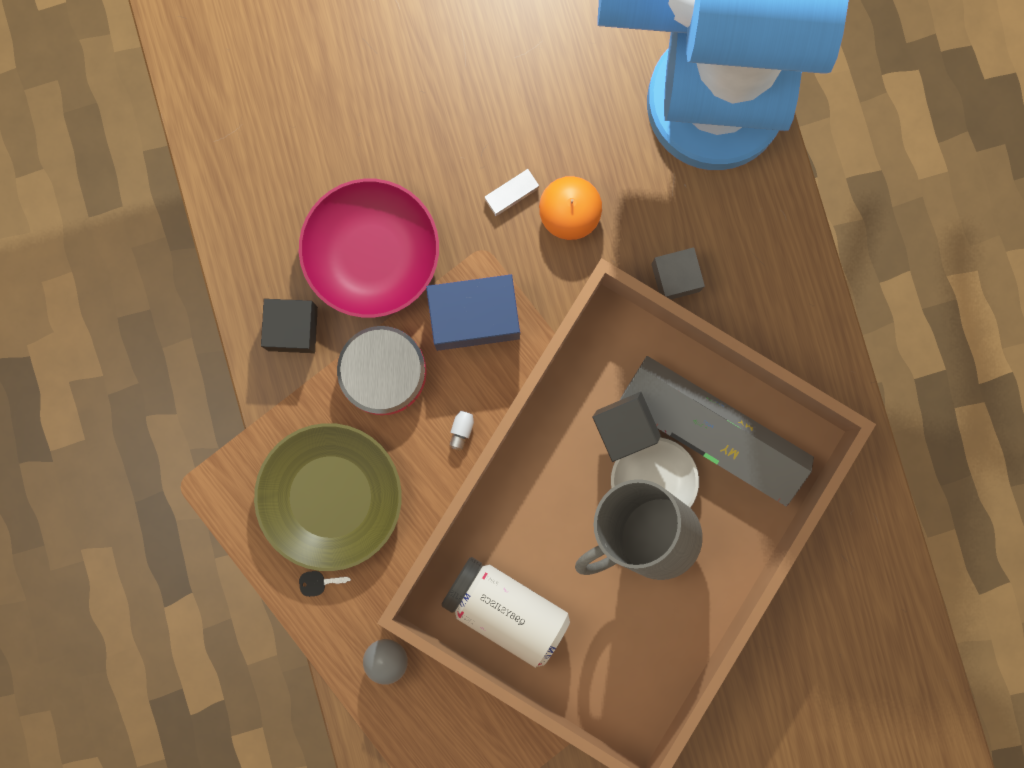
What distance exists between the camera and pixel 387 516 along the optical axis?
1501 mm

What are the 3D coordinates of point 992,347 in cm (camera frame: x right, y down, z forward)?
(76.6, -5.8, 247.7)

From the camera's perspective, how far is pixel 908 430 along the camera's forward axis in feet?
8.093

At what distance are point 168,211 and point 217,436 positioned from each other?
1.218 feet

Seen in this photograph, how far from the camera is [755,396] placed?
1525 millimetres

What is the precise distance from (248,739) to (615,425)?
1.223 m

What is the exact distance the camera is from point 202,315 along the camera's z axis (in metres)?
2.482

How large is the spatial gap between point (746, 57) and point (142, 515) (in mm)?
1524

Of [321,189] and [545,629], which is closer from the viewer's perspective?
[545,629]

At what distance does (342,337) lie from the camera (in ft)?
5.032

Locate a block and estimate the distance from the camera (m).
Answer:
[511,192], 1.530 m

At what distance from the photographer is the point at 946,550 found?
2.451m

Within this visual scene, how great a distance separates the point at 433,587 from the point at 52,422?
3.830 ft

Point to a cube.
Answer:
(678, 274)

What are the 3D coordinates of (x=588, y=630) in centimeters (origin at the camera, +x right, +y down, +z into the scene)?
(7.4, 23.9, 150.7)

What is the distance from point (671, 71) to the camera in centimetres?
141.8

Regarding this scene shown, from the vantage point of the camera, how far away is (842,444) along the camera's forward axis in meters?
1.495
